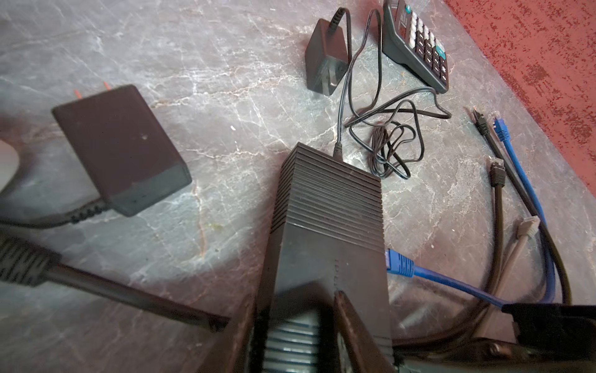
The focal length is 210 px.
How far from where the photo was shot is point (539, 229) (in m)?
0.26

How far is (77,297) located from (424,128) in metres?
0.32

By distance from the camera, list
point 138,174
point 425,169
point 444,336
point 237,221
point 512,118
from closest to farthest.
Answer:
point 138,174 < point 237,221 < point 444,336 < point 425,169 < point 512,118

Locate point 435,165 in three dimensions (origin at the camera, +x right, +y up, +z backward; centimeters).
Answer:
(15.5, 2.0, -23.2)

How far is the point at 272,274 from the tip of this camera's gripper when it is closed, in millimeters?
16

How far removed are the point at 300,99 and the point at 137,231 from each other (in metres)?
0.15

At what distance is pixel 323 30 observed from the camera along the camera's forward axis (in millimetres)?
182

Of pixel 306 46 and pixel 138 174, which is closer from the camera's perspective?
pixel 138 174

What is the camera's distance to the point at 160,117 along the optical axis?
13.4 cm

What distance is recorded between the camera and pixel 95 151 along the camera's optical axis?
0.296ft

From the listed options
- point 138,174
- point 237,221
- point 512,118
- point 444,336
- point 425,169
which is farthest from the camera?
point 512,118

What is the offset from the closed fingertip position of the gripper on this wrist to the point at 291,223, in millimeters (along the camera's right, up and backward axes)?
(-1, 33, -13)

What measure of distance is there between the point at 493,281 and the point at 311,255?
194mm

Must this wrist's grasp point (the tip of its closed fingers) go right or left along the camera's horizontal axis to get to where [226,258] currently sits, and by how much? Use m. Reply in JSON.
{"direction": "left", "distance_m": 0.038}

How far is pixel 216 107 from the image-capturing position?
0.15 metres

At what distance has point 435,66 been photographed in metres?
0.29

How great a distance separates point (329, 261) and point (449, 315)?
126mm

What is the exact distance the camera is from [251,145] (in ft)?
0.50

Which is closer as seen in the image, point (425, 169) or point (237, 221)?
point (237, 221)

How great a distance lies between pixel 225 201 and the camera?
12.9cm

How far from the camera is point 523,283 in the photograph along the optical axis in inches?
8.23

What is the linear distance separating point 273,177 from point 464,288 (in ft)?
0.55

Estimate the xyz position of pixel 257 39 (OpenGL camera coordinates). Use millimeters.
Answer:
(-36, 129, -200)

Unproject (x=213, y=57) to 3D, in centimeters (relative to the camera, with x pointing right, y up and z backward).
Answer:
(-6.7, 9.7, -17.0)

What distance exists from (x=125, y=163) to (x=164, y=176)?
0.02 metres

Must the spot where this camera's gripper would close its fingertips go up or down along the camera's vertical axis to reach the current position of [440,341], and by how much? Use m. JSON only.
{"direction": "down", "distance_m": 0.050}

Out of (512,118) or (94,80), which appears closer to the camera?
(94,80)
